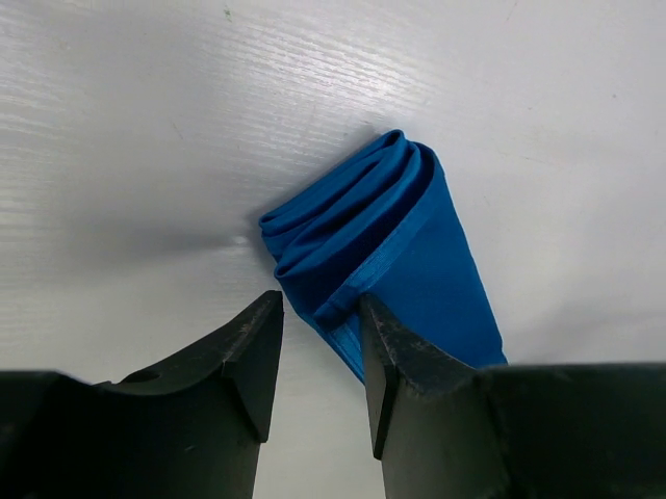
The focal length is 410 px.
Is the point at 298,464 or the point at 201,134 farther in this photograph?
the point at 298,464

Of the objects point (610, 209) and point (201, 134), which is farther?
point (610, 209)

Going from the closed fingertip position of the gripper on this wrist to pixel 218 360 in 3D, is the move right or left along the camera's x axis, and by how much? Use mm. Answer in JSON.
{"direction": "left", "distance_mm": 19}

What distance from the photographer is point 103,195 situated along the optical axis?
0.140 meters

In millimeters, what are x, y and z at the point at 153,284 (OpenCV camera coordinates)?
(-73, 12, 162)

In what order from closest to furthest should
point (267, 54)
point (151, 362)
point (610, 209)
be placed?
point (267, 54), point (151, 362), point (610, 209)

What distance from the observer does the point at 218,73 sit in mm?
140

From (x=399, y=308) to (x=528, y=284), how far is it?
0.145m

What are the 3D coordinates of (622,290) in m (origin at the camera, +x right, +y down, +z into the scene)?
(0.245, 0.030, 0.343)

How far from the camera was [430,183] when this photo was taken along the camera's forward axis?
0.169 meters

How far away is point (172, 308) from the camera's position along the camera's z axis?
0.169 meters

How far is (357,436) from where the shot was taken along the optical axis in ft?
0.863

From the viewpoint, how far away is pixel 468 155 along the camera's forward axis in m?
0.206

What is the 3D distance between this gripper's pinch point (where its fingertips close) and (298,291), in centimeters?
1.4

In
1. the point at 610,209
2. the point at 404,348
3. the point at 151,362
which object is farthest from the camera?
the point at 610,209

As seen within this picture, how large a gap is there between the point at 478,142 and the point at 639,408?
192mm

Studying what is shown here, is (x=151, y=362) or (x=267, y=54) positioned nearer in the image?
(x=267, y=54)

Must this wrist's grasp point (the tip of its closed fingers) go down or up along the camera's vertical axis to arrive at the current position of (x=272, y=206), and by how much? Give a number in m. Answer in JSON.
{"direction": "up", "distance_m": 0.037}

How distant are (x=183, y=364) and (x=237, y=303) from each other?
0.101 m

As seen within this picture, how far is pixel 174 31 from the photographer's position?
0.130 metres

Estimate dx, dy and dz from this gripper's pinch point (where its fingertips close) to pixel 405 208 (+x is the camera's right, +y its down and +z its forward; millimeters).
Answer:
(34, -36, 19)

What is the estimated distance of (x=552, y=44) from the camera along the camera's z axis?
7.85 inches

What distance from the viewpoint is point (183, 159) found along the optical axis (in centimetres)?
14.7

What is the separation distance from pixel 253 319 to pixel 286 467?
17.4cm

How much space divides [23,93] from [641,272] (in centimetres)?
42.5

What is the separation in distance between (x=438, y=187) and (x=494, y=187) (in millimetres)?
67

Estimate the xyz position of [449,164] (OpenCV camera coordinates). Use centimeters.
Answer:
(5.6, -4.5, 20.2)
